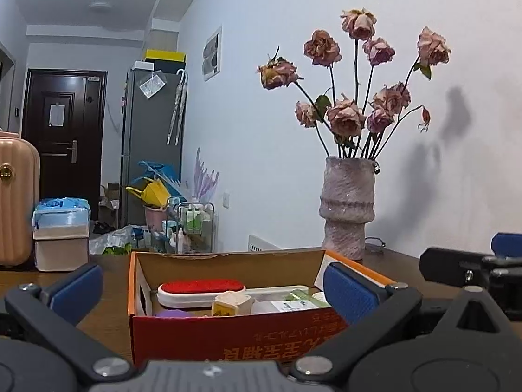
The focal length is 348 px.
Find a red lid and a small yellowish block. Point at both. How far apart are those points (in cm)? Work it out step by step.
Red lid: pixel (199, 288), depth: about 48.3 cm
Small yellowish block: pixel (231, 302), depth: about 43.1 cm
Offset in the image plane: about 4.4 cm
Depth offset = 48.3 - 43.1 = 5.2 cm
Straight-line distance = sqrt(offset in the image plane^2 + depth offset^2) = sqrt(4.4^2 + 5.2^2) = 6.8 cm
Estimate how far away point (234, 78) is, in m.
2.098
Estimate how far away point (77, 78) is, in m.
4.519
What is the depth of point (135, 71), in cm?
311.7
